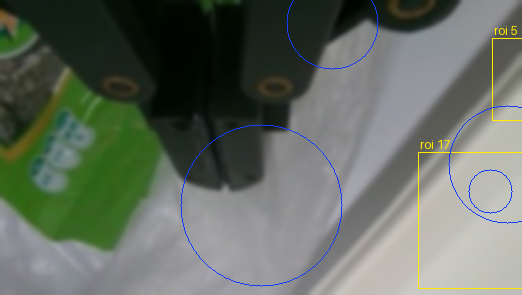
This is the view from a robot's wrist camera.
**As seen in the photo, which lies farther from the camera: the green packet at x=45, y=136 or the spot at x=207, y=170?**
the green packet at x=45, y=136

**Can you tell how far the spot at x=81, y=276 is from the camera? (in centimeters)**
16.3 cm

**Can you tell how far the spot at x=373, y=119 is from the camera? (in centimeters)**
10.8 cm

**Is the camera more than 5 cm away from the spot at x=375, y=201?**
yes

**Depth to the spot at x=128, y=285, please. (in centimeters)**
15.3 cm

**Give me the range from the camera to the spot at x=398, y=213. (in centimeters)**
11.9 cm

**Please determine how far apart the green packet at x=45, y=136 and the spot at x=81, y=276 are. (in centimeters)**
6.5 cm

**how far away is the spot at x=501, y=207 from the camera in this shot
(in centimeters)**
11.3 cm

